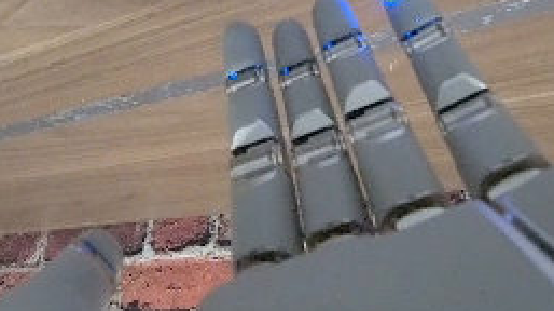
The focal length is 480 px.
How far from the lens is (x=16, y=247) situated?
72.1 cm

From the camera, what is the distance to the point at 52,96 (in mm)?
350

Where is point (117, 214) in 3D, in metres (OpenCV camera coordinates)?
(-0.209, 0.070, 0.616)

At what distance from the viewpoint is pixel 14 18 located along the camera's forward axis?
0.270 m

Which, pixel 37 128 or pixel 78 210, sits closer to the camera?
pixel 37 128

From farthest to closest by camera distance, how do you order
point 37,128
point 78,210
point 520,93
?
point 78,210 → point 37,128 → point 520,93

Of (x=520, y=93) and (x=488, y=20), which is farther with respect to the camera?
(x=520, y=93)

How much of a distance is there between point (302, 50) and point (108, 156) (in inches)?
13.65

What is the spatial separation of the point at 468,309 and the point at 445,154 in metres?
0.382

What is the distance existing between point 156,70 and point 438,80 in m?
0.228

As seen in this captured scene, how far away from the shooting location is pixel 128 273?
626mm

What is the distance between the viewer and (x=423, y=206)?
105mm

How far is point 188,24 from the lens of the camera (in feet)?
0.898

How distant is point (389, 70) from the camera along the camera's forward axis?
312 mm

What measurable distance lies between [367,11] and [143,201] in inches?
15.24

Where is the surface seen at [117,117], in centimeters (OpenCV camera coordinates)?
(-13.0, -2.9, 37.9)

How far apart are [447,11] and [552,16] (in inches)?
2.17

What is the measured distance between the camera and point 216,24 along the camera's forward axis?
0.274 m

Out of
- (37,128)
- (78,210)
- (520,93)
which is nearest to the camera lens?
(520,93)

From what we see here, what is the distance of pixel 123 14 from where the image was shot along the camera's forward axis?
10.46 inches

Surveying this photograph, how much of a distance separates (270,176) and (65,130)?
0.334m

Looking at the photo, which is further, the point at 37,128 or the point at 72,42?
the point at 37,128

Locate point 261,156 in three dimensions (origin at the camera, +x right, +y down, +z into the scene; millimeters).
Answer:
(-4, 0, 127)
